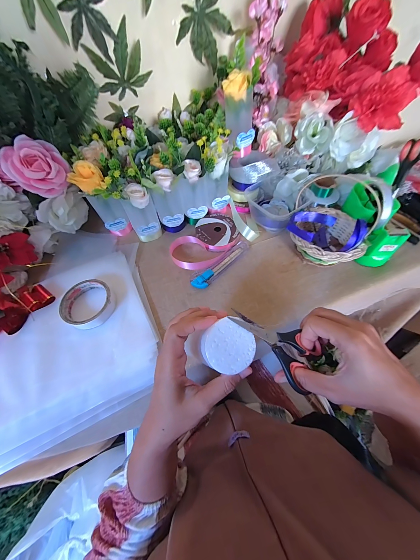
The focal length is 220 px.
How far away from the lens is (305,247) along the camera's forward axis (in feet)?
1.26

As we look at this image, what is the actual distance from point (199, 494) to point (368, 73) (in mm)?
703

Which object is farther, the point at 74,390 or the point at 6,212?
the point at 6,212

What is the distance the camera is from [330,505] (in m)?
0.22

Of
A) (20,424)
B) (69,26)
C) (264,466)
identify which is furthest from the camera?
(69,26)

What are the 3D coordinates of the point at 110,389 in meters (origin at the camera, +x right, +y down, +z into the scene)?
(-0.149, 0.163, 0.323)

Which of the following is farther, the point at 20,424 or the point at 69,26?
the point at 69,26

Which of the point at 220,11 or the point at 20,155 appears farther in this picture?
the point at 220,11

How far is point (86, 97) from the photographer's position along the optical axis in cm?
34.9

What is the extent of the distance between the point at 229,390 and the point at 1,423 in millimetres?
348

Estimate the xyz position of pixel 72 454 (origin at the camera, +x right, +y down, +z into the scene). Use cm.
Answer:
(-32.3, 41.0, 51.0)

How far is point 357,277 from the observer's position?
15.75 inches

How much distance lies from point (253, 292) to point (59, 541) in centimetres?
80.4

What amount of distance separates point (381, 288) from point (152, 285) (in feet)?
1.39

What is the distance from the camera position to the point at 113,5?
0.35m

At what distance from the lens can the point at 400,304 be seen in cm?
56.9

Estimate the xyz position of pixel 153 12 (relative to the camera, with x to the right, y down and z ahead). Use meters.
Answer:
(-0.097, -0.459, 0.372)

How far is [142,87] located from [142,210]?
0.25m

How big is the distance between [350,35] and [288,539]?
2.399ft

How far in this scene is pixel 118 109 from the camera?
459mm

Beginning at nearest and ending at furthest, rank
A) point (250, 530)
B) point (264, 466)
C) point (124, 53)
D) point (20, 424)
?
point (250, 530) < point (264, 466) < point (20, 424) < point (124, 53)

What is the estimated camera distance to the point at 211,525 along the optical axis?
213mm

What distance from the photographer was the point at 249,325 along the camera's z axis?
0.704 feet
